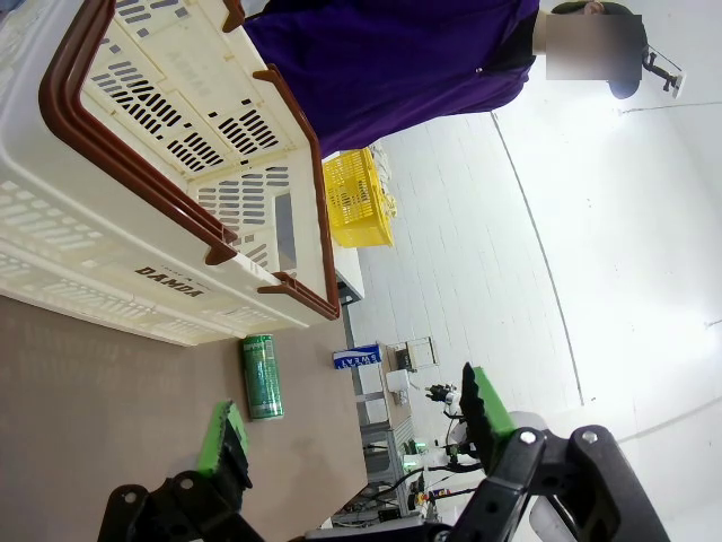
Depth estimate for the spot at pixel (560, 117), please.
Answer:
4.04 metres.
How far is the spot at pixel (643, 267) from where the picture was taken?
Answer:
3.44 metres.
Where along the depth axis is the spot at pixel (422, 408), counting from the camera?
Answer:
3.92 metres.
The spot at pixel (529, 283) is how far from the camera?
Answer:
3.88 metres.
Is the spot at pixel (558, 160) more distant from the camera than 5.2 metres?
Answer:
No.
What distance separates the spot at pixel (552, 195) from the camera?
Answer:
3.94 metres.
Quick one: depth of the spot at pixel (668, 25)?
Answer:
3.04 metres.
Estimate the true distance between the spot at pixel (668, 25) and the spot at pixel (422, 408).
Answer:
5.25 metres.
